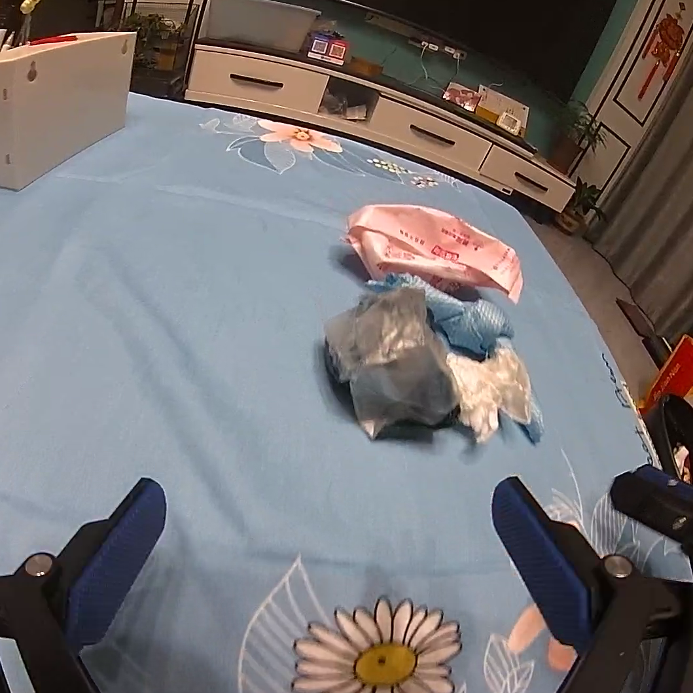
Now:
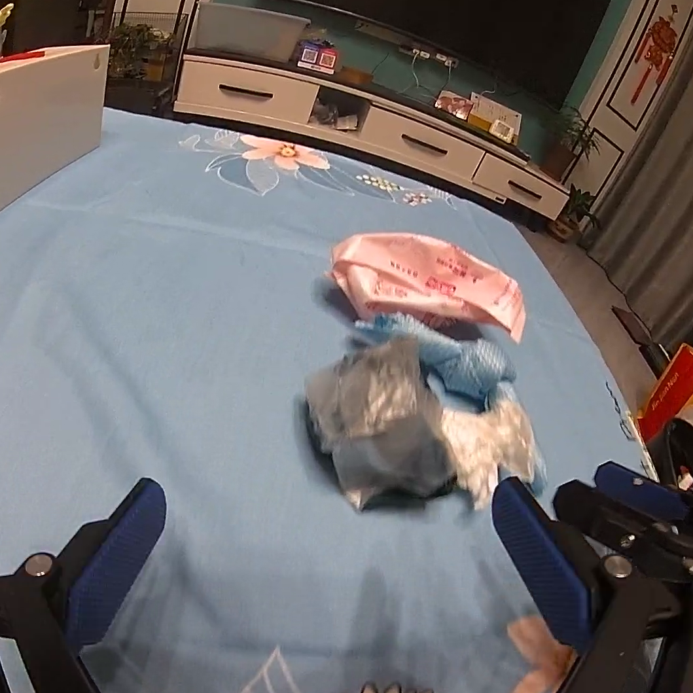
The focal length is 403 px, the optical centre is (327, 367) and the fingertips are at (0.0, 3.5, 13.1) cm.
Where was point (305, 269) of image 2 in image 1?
[322, 237]
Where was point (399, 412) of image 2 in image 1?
[409, 344]
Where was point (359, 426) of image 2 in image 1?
[374, 356]
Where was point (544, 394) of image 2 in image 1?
[542, 358]
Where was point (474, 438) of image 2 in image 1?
[475, 380]
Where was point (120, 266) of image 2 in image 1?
[153, 229]
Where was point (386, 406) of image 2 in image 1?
[397, 339]
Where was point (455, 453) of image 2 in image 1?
[458, 388]
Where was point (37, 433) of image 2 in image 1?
[79, 366]
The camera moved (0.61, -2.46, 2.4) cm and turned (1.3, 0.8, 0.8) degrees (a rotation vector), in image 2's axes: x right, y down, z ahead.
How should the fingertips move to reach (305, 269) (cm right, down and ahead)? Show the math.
Same point in image 1: (322, 237)
Lens distortion: too large to triangulate
Depth ≈ 28.3 cm
Right of the camera = (x - centre x) · depth / focal length = (305 - 327) · 28.3 / 403 = -1.5 cm
Down from the camera = (y - centre y) · depth / focal length = (269 - 367) · 28.3 / 403 = -6.9 cm
From the fingertips = (right, down, depth) - fingertips = (-1.5, -6.9, 28.3) - (0.0, 3.5, 13.1) = (-1.5, -10.4, 15.2) cm
Between the fingers? no
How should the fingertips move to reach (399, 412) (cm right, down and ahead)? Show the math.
Same point in image 1: (409, 344)
Lens distortion: small
Without the rotation = (409, 344) rotated by (-1.3, -0.8, -0.8) degrees = (403, 352)
Disparity in y = 352 - 412 = -60 px
Pixels from centre = 352 - 367 = -15 px
Depth = (focal length · move down - pixels from centre · move ahead) / disparity = (403 · (-2.46) - (-15) · 2.4) / (-60) = (-991.38 - (-36)) / (-60) = -955.38 / (-60) = 15.9 cm
Right of the camera = (x - centre x) · depth / focal length = (399 - 327) · 15.9 / 403 = 2.8 cm
Down from the camera = (y - centre y) · depth / focal length = (412 - 367) · 15.9 / 403 = 1.8 cm
From the fingertips = (right, down, depth) - fingertips = (2.8, 1.8, 15.9) - (0.0, 3.5, 13.1) = (2.8, -1.7, 2.8) cm
Between the fingers? no
